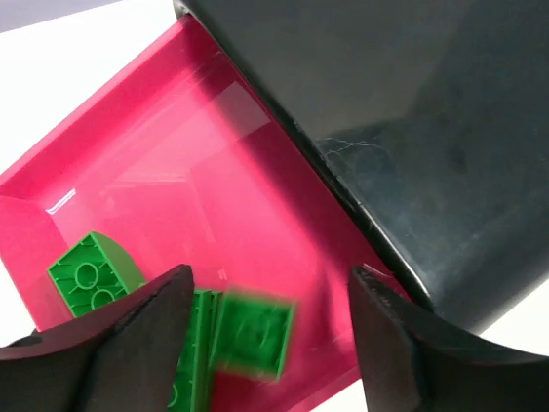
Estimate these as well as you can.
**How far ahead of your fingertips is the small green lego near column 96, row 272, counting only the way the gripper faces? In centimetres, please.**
roughly 2.0 centimetres

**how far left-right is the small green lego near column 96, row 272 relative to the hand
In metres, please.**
left by 0.087 metres

